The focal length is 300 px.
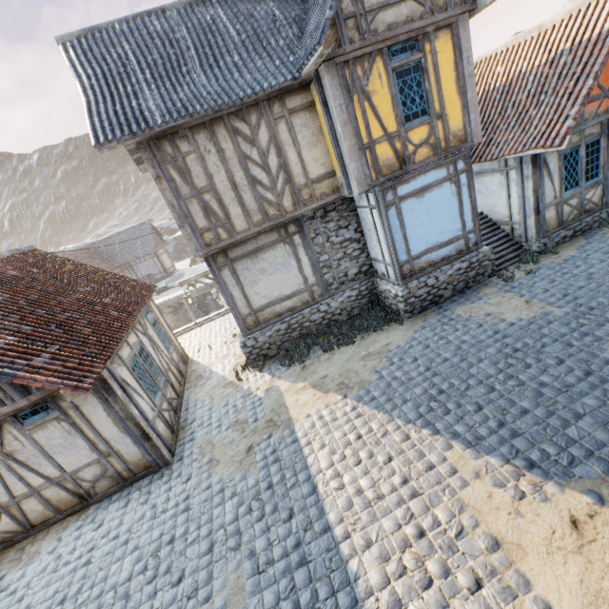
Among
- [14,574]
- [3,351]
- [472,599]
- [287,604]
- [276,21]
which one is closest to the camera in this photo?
[472,599]

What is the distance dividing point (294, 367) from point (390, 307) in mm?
3777

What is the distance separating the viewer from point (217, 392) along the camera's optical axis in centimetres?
952

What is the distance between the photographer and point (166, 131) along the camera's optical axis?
7219 millimetres

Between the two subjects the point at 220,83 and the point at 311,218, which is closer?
the point at 220,83

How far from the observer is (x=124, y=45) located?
25.5ft

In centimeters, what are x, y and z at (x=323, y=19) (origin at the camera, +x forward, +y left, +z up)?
(595, -36, 556)

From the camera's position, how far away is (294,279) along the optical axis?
9867 millimetres

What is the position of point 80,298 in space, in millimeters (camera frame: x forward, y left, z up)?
(8711, 6411, 177)

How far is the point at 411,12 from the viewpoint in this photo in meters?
7.15

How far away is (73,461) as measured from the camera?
6.75 metres

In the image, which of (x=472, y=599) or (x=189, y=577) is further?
(x=189, y=577)

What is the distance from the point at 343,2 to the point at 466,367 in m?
8.53

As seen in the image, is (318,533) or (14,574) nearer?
(318,533)

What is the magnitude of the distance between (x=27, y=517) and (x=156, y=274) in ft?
97.3

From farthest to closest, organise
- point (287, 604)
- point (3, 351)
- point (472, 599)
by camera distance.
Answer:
1. point (3, 351)
2. point (287, 604)
3. point (472, 599)

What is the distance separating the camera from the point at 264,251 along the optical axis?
30.6 ft

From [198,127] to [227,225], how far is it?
2.38m

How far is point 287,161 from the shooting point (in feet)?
26.9

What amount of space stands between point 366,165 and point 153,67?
5799 millimetres

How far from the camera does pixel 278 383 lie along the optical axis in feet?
29.0

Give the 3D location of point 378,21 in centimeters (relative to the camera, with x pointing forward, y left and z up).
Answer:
(700, -170, 651)

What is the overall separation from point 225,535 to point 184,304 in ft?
66.4
